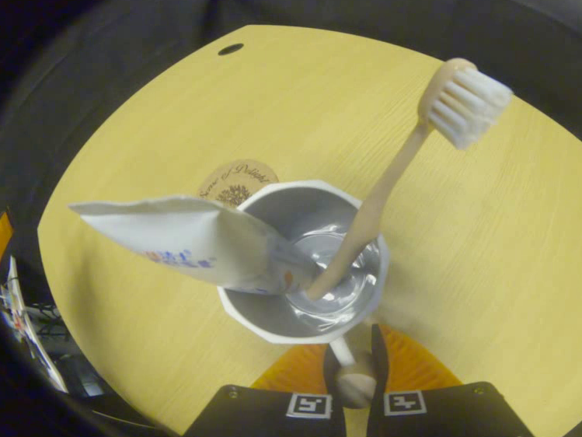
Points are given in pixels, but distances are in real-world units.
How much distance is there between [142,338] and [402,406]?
10.49 inches

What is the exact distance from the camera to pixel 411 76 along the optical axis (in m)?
0.264

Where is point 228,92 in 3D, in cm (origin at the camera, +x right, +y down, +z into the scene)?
(-10.3, -21.0, 33.2)

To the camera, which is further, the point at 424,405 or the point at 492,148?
the point at 492,148

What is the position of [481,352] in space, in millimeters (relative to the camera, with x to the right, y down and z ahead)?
(137, 113, 126)

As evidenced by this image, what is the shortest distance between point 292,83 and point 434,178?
236mm

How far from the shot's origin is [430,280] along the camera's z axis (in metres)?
0.163

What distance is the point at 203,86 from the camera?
36.7 centimetres

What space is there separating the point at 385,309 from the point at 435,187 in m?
0.124

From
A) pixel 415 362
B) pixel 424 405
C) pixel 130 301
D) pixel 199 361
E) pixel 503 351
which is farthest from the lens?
pixel 130 301

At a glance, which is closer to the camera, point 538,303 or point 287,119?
point 538,303

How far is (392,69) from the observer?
278 millimetres

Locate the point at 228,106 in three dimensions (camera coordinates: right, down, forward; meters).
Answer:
(-0.092, -0.173, 0.314)

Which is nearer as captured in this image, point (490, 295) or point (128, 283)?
point (490, 295)

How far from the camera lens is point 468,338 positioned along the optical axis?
0.441 feet

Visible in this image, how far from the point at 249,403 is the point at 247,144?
263mm

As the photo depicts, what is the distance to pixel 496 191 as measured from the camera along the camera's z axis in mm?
175

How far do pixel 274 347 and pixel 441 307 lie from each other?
13.3cm

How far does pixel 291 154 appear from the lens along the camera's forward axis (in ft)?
0.810

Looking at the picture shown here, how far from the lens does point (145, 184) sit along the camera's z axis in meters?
0.293

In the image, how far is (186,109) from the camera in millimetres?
344

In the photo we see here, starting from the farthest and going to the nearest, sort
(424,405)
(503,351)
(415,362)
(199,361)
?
(199,361)
(503,351)
(415,362)
(424,405)

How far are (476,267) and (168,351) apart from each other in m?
0.292
